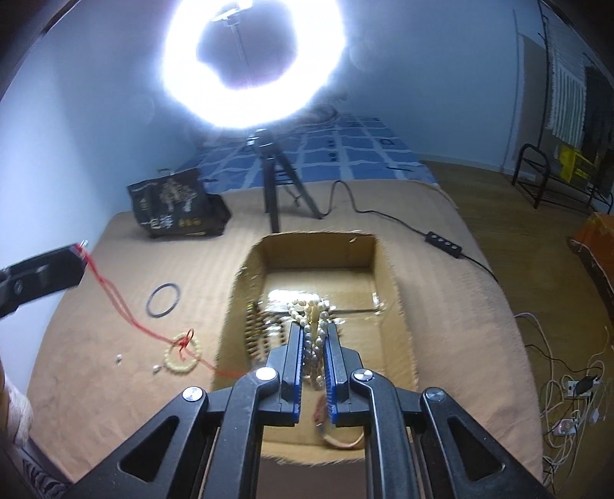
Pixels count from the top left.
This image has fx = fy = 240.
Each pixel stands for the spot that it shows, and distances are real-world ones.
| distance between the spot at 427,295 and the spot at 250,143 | 35.7 centimetres. |
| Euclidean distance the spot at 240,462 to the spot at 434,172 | 171.1 centimetres. |
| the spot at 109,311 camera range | 33.0 centimetres. |
